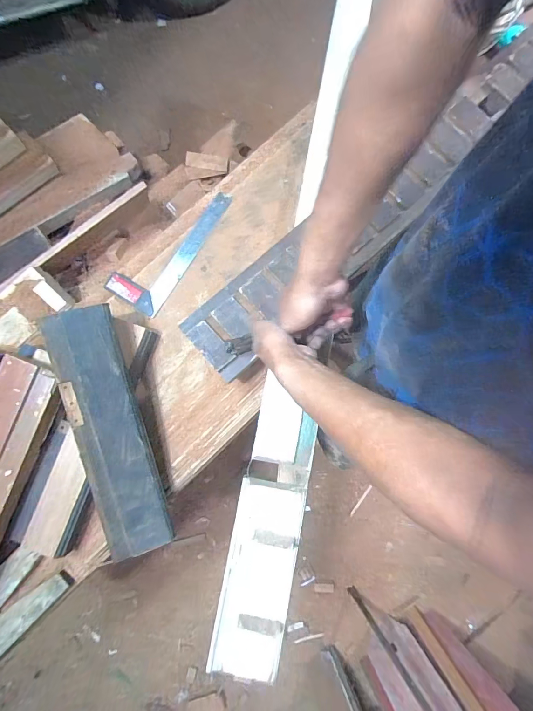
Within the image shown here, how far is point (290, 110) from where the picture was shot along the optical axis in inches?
70.30

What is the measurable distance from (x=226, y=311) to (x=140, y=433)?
26.3cm

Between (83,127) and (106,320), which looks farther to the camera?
(83,127)

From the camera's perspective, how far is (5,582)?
0.670 meters

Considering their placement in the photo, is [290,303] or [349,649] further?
[349,649]

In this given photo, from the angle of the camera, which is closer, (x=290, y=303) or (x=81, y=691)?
(x=290, y=303)

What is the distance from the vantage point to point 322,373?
398 millimetres

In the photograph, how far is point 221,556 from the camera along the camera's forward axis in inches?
49.16

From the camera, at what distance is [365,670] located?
1.152m

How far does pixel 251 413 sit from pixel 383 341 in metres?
0.379

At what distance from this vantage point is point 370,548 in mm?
1240

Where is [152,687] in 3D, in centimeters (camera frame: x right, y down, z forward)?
(-37.4, 109.2, 118.3)

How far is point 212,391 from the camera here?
28.23 inches

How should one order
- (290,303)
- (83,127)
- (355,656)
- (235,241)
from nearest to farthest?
(290,303), (235,241), (83,127), (355,656)

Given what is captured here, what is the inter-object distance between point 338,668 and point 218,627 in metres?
0.810

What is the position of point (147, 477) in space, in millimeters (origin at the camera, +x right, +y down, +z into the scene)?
(-211, 217, 640)

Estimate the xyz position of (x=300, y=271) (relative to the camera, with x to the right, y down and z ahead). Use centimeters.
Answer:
(3.7, -9.2, 39.2)

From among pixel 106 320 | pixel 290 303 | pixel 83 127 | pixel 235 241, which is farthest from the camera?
pixel 83 127

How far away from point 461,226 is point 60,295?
2.422 feet

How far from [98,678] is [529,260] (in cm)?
166.6

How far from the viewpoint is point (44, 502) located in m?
0.651

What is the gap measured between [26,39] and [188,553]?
7.800 feet

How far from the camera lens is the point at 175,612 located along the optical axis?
1.221 m
